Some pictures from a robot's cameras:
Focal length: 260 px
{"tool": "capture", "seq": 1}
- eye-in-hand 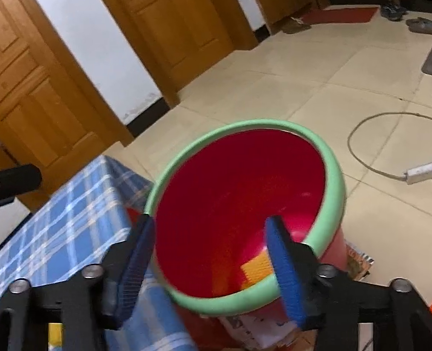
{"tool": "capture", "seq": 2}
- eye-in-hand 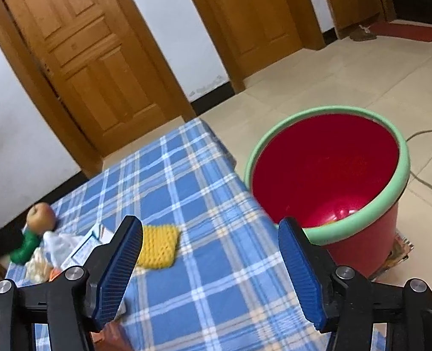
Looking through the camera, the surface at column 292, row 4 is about 190.0cm away.
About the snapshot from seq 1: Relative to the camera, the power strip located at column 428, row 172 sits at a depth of 63.1cm.
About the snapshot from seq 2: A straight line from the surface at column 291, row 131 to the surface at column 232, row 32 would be 185.3cm long.
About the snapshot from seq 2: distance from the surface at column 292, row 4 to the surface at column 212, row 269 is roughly 238.3cm
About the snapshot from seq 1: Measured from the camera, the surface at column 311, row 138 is 26.6cm away.
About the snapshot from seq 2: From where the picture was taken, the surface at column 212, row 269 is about 26.9cm away.
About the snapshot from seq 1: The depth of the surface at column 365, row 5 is 180.8cm.
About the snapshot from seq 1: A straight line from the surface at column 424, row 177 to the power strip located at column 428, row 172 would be 2.6cm long.
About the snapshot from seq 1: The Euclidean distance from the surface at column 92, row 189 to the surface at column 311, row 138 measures 34.8cm.
